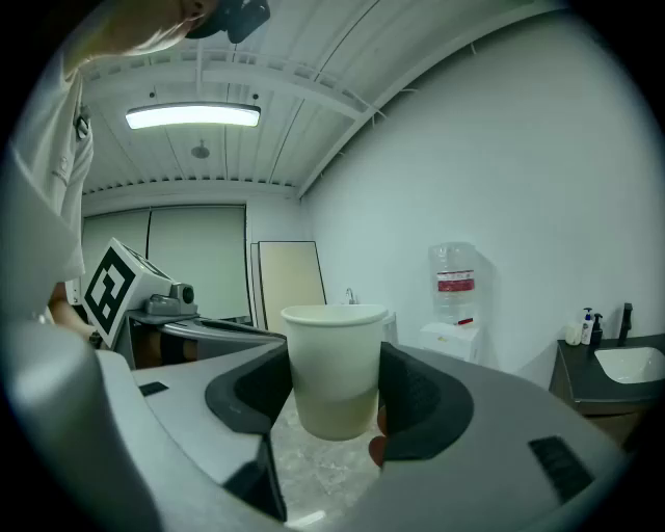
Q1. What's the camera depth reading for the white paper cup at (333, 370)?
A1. 0.09 metres

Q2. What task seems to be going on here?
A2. Gripping and moving a cup.

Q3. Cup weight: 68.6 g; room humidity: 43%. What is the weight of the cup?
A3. 68.6 g

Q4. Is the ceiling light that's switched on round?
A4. No, it's long and roughly rectangular.

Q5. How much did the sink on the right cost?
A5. The photo can't show what the sink cost.

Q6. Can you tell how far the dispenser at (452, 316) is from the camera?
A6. 0.68 metres

